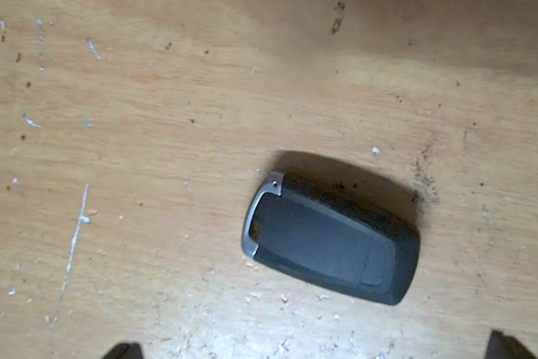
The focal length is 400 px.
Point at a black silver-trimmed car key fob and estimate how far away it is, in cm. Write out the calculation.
Location: (347, 246)
Edge pixels: (250, 207), (413, 274)
Apparent size = √((413 − 250)² + (274 − 207)²) = 176 px
Actual size ≈ 7.3 cm
Depth = focal length × actual size ÷ apparent size = 400 × 7.3 ÷ 176 = 16.6 cm
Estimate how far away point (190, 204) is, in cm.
19.6
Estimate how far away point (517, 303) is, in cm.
17.3
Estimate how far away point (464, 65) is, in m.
0.169
